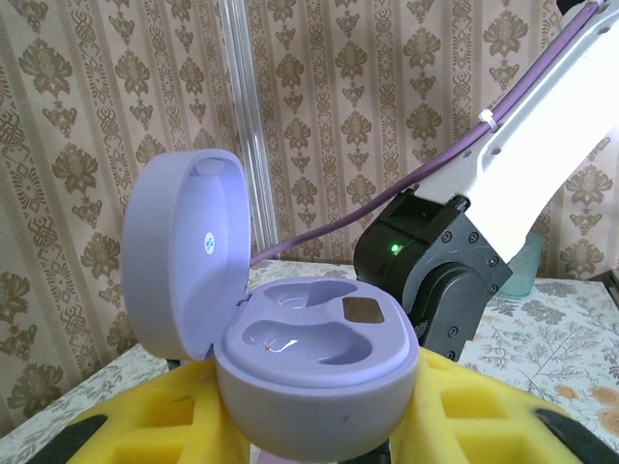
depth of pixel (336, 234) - 90.3 centimetres
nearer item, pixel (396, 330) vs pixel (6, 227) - pixel (396, 330)
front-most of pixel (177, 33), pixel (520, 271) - pixel (520, 271)
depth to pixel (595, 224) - 67.2 centimetres
